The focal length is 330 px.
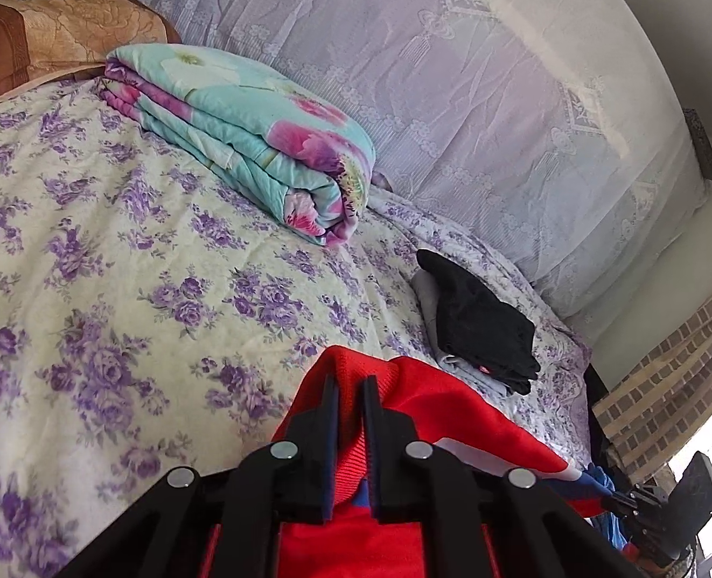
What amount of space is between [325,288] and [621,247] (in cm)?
102.9

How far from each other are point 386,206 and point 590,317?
0.88 m

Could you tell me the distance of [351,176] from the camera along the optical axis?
15.28 inches

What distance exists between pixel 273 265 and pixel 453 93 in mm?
643

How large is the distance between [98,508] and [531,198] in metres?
0.95

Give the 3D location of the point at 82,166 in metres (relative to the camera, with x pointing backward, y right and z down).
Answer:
(-0.203, -0.240, -0.113)

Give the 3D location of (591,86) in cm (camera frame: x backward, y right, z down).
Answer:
(-62.3, 66.3, -57.9)

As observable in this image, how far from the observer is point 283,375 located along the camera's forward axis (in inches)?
8.85

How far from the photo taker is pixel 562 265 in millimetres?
845

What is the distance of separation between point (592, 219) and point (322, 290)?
87.1 cm

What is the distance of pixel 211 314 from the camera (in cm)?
22.1

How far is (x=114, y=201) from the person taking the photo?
8.11 inches

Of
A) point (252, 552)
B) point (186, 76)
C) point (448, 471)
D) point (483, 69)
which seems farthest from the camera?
point (483, 69)

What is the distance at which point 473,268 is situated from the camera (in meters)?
0.76

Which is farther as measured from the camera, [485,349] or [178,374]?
[485,349]

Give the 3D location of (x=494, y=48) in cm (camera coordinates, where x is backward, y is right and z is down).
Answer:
(-59.7, 33.8, -59.1)

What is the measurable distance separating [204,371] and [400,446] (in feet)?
0.49

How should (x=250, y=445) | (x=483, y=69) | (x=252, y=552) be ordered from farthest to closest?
(x=483, y=69) > (x=250, y=445) > (x=252, y=552)

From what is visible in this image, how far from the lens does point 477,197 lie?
2.577ft

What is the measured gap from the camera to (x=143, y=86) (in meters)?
0.31

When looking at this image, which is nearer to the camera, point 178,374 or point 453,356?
point 178,374

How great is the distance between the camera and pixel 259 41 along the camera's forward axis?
58.1 cm

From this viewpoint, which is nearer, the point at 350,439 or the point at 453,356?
the point at 350,439
